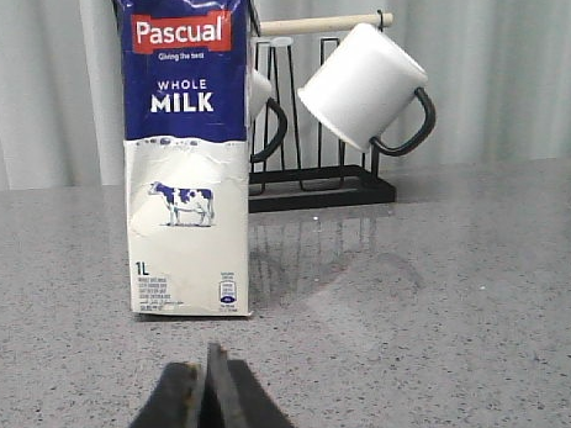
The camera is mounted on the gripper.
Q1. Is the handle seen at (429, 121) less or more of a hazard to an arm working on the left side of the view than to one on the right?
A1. Less.

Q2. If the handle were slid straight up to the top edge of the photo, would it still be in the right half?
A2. Yes.

